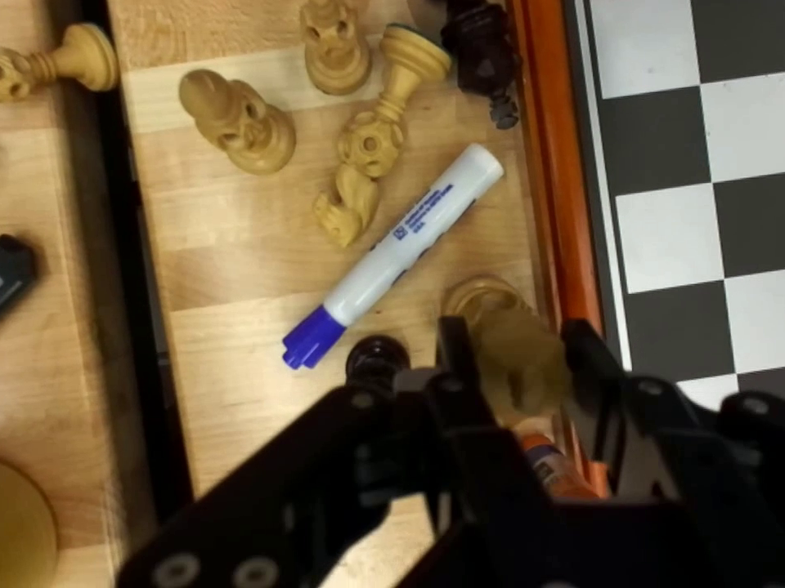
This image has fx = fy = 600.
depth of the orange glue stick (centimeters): 24
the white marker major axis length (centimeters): 12
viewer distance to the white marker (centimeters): 24
